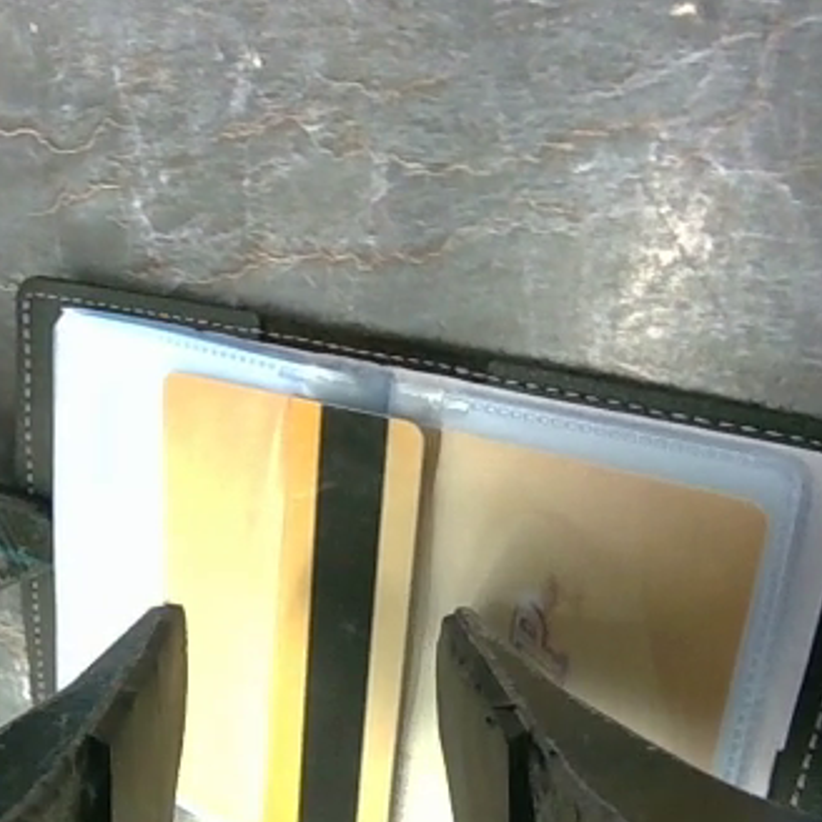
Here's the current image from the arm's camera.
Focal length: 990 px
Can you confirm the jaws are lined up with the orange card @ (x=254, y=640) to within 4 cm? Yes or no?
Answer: Yes.
